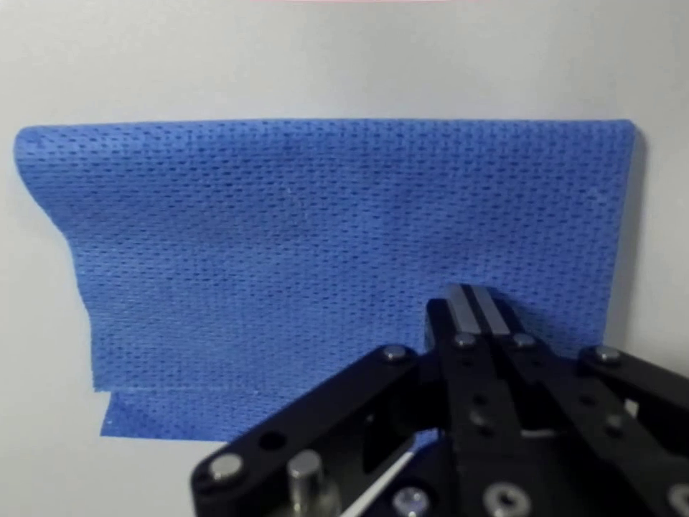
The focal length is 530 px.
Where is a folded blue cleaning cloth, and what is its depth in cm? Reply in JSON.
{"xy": [275, 266], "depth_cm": 18.0}
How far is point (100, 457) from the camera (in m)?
0.245
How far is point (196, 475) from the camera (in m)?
0.083
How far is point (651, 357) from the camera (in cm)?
19.8
